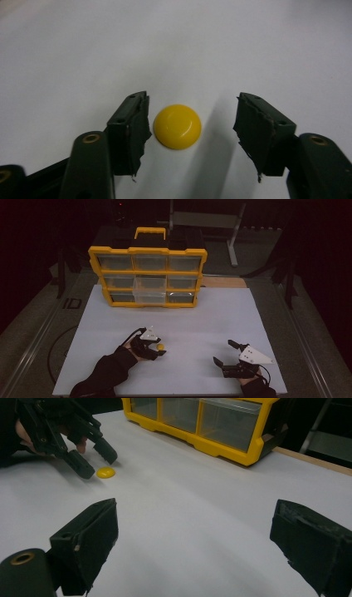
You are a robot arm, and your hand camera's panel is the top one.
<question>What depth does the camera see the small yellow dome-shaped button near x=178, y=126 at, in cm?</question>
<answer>11.0 centimeters from the camera.</answer>
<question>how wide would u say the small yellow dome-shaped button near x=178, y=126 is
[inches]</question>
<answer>1.1 inches, roughly.</answer>
